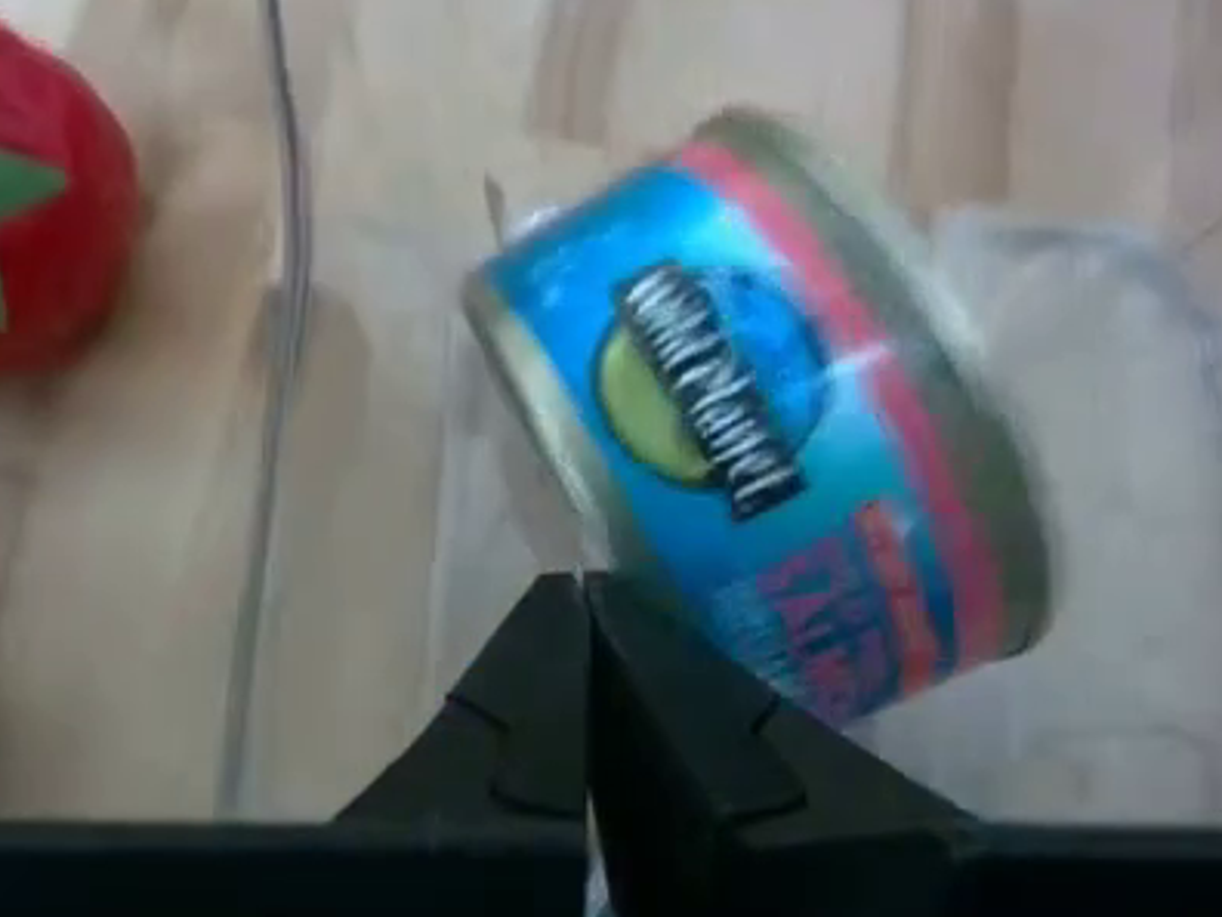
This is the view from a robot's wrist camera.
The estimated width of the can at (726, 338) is 4.5 centimeters.
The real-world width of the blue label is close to 3.2 centimeters.
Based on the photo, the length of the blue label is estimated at 7.0 centimeters.
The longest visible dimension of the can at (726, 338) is 7.1 centimeters.
